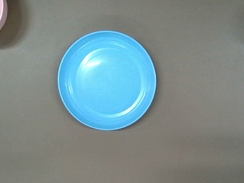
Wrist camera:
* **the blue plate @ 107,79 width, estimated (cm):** 20.3
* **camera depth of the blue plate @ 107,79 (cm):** 52.0
